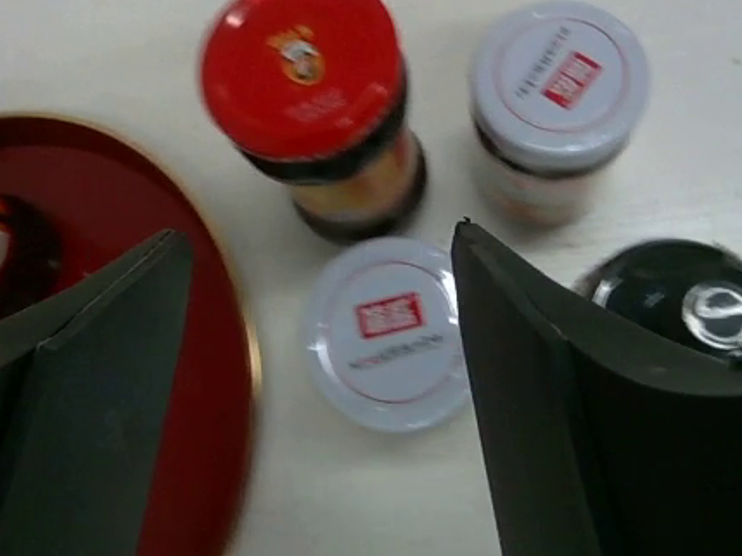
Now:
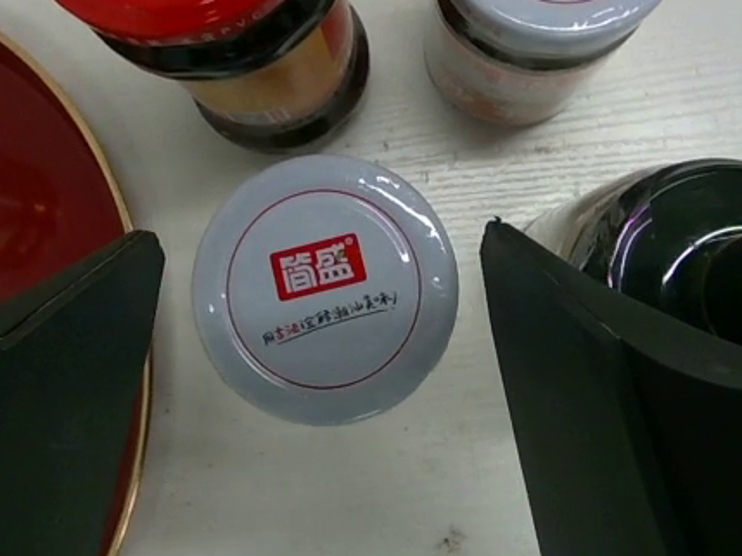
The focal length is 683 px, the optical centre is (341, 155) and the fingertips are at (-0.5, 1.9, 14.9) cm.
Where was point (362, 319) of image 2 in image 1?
[421, 353]
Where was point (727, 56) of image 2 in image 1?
[719, 169]
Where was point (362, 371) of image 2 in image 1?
[420, 390]
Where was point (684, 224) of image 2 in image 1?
[645, 284]
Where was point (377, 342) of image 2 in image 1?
[432, 370]
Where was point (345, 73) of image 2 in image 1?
[409, 183]
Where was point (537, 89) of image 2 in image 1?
[554, 194]
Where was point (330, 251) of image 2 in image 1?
[399, 305]
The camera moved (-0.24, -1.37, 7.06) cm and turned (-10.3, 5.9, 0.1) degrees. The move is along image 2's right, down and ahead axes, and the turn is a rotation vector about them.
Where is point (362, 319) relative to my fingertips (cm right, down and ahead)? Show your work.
In image 1: (421, 353)
Lens distortion: small
With the camera's turn undone = (421, 353) rotated by (10.3, -5.9, -0.1) degrees = (349, 224)
Parallax in y = 224 − 319 = -95 px
Pixels from centre = 224 − 155 = 69 px
Depth = (focal length × move down − pixels from centre × move ahead) / parallax = (683 × (-1.37) − 69 × 7.06) / (-95) = (-935.71 − 487.14) / (-95) = -1422.85 / (-95) = 15.0 cm
Right of the camera = (x − centre x) × depth / focal length = (362 − 341) × 15.0 / 683 = 0.5 cm
Down from the camera = (y − centre y) × depth / focal length = (319 − 155) × 15.0 / 683 = 3.6 cm
From the fingertips = (right, down, depth) − fingertips = (0.5, 3.6, 15.0) − (-0.5, 1.9, 14.9) = (1.0, 1.7, 0.1) cm
Between the fingers? maybe
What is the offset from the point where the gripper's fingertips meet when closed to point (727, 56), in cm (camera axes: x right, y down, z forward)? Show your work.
In image 1: (719, 169)
Lens distortion: small
With the camera's turn undone = (719, 169) rotated by (10.3, -5.9, -0.1) degrees = (636, 47)
Parallax in x = 636 − 727 = -91 px
Pixels from centre = 636 − 341 = 295 px
Depth = (focal length × move right − pixels from centre × move ahead) / parallax = (683 × (-0.24) − 295 × 7.06) / (-91) = (-163.92 − 2082.7) / (-91) = -2246.62 / (-91) = 24.7 cm
Right of the camera ≈ 14.2 cm
Down from the camera ≈ -3.6 cm
From the fingertips = (right, down, depth) − fingertips = (14.2, -3.6, 24.7) − (-0.5, 1.9, 14.9) = (14.7, -5.5, 9.8) cm
Between the fingers? no
